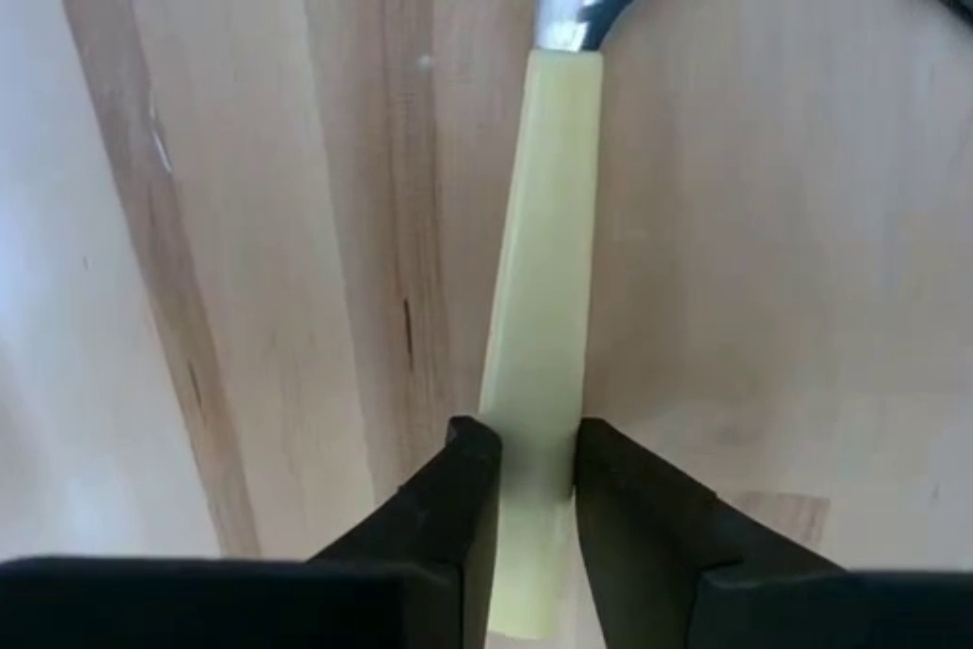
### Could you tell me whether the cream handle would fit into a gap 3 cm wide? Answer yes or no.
Yes.

